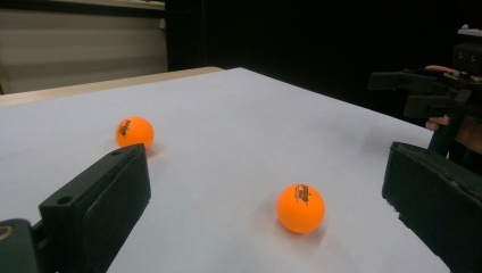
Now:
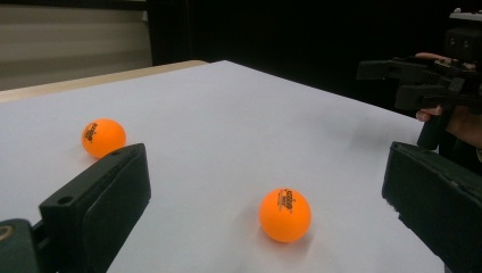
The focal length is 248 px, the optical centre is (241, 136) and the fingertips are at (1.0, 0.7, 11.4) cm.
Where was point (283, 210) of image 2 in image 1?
[300, 202]
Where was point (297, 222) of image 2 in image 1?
[312, 214]
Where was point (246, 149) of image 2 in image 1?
[262, 150]
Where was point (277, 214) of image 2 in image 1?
[294, 206]
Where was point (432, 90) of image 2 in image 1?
[439, 100]
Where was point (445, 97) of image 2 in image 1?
[452, 107]
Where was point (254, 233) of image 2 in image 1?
[271, 224]
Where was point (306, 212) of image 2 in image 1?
[320, 205]
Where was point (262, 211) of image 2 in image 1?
[280, 203]
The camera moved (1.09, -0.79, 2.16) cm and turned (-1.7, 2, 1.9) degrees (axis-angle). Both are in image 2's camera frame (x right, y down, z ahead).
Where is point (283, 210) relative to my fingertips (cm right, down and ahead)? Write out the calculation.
Match in image 1: (300, 202)
Lens distortion: small
With the camera's turn undone = (300, 202) rotated by (1.7, -2, -1.9) degrees = (293, 192)
Parallax in y = 192 - 210 = -18 px
Pixels from centre = 192 - 136 = 56 px
Depth = (focal length × move down - pixels from centre × move ahead) / parallax = (248 × (-0.79) - 56 × 2.16) / (-18) = (-195.92 - 120.96) / (-18) = -316.88 / (-18) = 17.6 cm
Right of the camera = (x - centre x) × depth / focal length = (283 - 241) × 17.6 / 248 = 3.0 cm
Down from the camera = (y - centre y) × depth / focal length = (210 - 136) × 17.6 / 248 = 5.3 cm
From the fingertips = (right, down, depth) - fingertips = (3.0, 5.3, 17.6) - (1.0, 0.7, 11.4) = (2.0, 4.6, 6.2) cm
Between the fingers? no
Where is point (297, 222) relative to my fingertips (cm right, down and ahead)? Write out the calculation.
Match in image 1: (312, 214)
Lens distortion: small
With the camera's turn undone = (312, 214) rotated by (1.7, -2, -1.9) degrees = (305, 203)
Parallax in y = 203 - 222 = -19 px
Pixels from centre = 203 - 136 = 67 px
Depth = (focal length × move down - pixels from centre × move ahead) / parallax = (248 × (-0.79) - 67 × 2.16) / (-19) = (-195.92 - 144.72) / (-19) = -340.64 / (-19) = 17.9 cm
Right of the camera = (x - centre x) × depth / focal length = (297 - 241) × 17.9 / 248 = 4.0 cm
Down from the camera = (y - centre y) × depth / focal length = (222 - 136) × 17.9 / 248 = 6.2 cm
From the fingertips = (right, down, depth) - fingertips = (4.0, 6.2, 17.9) - (1.0, 0.7, 11.4) = (3.0, 5.5, 6.5) cm
Between the fingers? no
